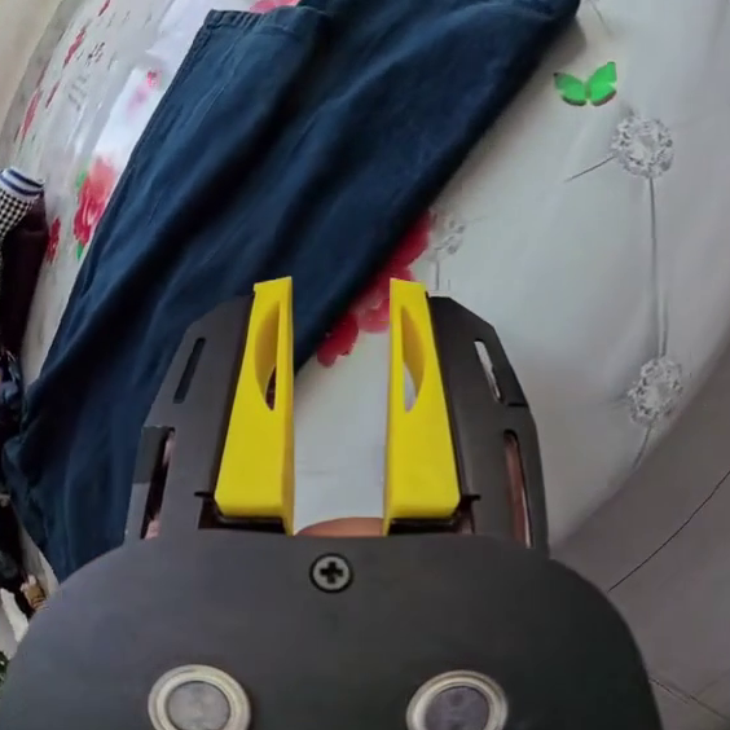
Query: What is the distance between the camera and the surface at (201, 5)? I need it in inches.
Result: 12.1
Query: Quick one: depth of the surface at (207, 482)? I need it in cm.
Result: 6.6
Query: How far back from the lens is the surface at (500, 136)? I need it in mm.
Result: 161
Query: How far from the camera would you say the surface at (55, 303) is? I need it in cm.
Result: 51.1
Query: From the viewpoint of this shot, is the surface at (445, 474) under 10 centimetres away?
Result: yes
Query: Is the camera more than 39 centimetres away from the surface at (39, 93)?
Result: yes
